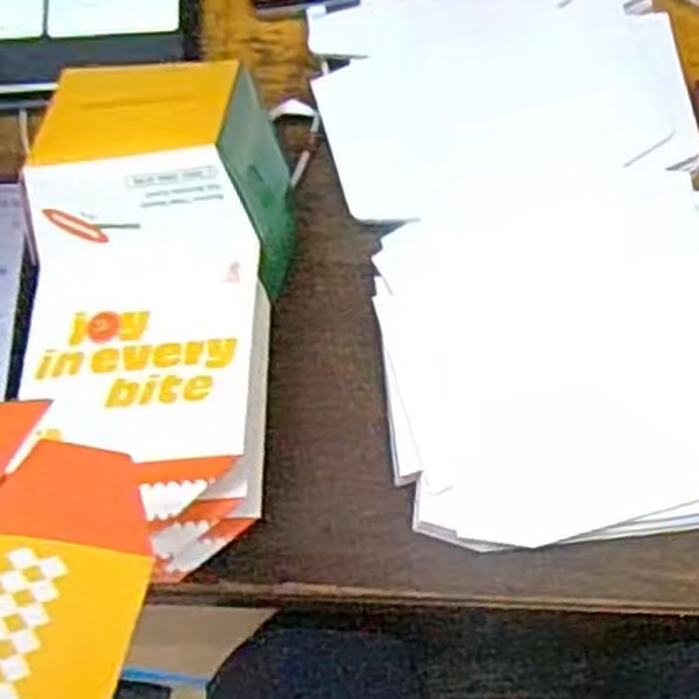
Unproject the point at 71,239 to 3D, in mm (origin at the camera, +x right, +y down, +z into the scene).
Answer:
(-129, -50, 487)

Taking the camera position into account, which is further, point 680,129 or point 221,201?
point 680,129

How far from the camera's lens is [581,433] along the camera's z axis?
486mm

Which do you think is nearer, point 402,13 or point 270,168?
point 270,168

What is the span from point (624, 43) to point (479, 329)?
7.30 inches

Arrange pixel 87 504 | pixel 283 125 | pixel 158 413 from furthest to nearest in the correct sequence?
pixel 283 125
pixel 158 413
pixel 87 504

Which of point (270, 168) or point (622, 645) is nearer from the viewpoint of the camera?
point (270, 168)

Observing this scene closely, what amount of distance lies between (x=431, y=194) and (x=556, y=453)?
0.156m

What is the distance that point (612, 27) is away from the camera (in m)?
0.569

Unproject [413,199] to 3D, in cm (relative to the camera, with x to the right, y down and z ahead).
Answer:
(3.5, -7.8, 54.3)

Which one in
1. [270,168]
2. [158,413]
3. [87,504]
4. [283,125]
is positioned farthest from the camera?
[283,125]

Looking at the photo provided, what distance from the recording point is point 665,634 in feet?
1.927

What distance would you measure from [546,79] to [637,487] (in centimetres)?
23.6

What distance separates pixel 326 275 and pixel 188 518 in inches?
6.64

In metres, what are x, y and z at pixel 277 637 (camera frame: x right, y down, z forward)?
(-0.046, 0.181, 0.620)

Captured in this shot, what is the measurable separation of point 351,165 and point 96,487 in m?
0.316

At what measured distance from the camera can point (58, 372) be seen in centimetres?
46.4

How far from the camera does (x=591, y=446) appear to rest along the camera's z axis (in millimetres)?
482

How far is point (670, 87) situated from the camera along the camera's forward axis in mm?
552

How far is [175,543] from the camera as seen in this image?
44.7 cm

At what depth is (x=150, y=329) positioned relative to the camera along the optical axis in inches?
18.44

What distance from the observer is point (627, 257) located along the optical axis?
521 mm

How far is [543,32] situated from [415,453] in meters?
0.256
